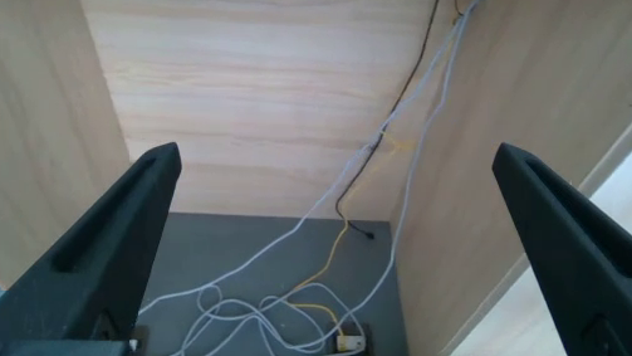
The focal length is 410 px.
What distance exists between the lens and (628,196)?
0.500 metres

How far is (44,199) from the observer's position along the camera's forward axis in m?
0.746

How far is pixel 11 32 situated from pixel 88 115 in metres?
0.259

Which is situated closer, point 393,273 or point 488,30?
point 488,30

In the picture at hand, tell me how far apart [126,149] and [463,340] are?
88.3 centimetres

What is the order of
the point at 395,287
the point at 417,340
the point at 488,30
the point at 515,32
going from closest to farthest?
the point at 515,32 < the point at 488,30 < the point at 417,340 < the point at 395,287

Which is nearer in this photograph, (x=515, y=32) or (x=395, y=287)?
(x=515, y=32)

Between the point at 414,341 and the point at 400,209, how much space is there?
34.3 cm

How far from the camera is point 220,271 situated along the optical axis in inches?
45.94

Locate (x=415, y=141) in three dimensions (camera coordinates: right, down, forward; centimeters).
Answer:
(25.0, -8.5, 108.0)

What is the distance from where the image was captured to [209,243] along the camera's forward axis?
1216 mm

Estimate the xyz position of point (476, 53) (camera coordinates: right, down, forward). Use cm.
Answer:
(29.7, -22.6, 79.7)

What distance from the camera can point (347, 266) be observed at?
3.949ft

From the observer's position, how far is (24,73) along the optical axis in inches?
26.34

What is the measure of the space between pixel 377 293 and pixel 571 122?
2.467 ft

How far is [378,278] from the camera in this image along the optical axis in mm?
1189

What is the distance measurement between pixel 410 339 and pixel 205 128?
0.728m

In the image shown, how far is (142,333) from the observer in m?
1.071

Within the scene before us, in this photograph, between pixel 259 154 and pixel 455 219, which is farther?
pixel 259 154

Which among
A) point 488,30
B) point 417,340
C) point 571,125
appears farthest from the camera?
point 417,340

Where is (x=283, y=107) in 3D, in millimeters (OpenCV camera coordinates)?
(-76, -159, 1009)

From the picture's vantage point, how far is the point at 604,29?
49.2 cm

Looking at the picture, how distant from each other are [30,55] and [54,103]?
0.098 meters
